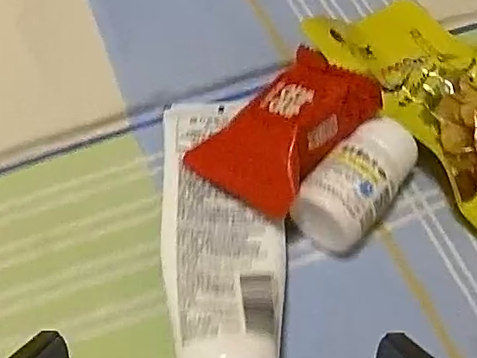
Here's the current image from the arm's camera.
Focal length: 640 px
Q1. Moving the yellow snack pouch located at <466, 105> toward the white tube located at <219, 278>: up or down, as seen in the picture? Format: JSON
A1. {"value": "down"}

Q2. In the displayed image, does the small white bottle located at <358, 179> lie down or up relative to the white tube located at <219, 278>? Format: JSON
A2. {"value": "up"}

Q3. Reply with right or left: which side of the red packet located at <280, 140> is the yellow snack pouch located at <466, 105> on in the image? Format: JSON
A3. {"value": "right"}

